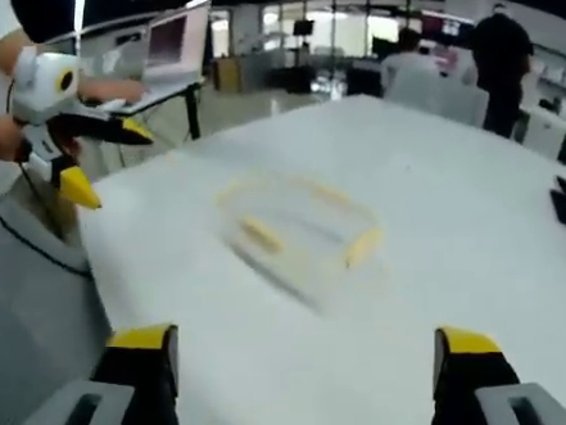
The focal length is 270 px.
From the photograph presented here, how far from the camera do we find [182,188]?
48.8 centimetres

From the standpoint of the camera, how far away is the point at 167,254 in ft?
1.130

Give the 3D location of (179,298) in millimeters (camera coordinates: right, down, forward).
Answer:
(-120, 98, 286)

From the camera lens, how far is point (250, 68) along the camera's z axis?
4691 mm

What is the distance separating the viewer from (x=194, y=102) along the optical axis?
0.863 meters

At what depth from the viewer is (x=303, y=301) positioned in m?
0.280

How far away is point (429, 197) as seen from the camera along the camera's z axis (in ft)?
1.411

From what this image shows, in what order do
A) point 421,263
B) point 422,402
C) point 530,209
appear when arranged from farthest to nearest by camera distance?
1. point 530,209
2. point 421,263
3. point 422,402

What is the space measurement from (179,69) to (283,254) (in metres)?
0.676

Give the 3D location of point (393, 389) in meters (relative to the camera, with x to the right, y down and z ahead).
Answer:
(0.095, 0.157, 0.189)

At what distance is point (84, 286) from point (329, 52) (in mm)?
5292

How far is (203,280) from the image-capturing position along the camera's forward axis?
0.307 metres

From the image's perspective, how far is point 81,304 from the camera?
268 millimetres

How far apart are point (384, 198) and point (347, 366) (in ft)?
0.963

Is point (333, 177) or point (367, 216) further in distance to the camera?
point (333, 177)

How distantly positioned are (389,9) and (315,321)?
5.051m

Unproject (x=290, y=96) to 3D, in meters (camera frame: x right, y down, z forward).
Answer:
(0.114, -1.981, 4.381)

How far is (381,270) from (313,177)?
0.240m

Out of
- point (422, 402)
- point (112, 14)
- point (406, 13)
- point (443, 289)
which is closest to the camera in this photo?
point (422, 402)

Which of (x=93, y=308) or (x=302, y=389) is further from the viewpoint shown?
(x=93, y=308)

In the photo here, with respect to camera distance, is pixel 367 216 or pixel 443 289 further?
pixel 367 216

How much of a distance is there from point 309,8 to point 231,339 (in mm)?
5664

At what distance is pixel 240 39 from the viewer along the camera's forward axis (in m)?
4.741
